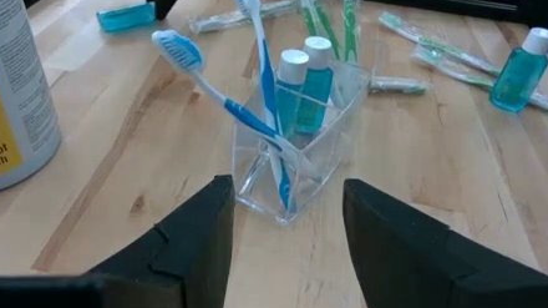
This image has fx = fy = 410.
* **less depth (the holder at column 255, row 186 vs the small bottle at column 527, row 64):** the holder
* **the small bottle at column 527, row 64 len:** 3.7 in
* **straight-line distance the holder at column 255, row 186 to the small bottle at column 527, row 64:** 12.4 in
